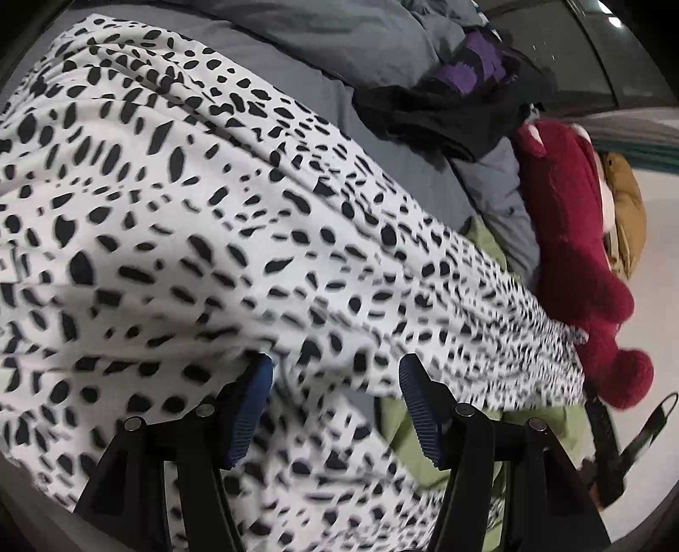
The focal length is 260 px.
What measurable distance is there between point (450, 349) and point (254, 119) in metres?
0.225

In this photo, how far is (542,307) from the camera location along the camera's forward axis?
407mm

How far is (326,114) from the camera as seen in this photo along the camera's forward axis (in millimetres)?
197

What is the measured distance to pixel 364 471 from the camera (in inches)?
5.52

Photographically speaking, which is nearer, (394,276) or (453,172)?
(394,276)

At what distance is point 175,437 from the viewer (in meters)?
0.061

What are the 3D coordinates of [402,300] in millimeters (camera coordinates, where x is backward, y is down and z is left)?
(-168, 7, -43)

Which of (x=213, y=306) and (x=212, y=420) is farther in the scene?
(x=213, y=306)

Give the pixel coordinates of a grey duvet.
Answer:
(322, 51)

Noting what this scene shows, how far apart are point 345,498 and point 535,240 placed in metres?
0.505

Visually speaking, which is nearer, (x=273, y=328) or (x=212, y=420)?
(x=212, y=420)

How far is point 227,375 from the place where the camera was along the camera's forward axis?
4.44 inches

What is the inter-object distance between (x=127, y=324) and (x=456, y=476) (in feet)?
0.422

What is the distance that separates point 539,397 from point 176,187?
1.409ft

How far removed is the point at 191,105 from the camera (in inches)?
4.05

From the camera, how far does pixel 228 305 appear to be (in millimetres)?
112

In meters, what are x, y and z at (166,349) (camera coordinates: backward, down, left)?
(-0.096, 0.026, 0.075)

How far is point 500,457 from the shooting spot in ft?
0.192
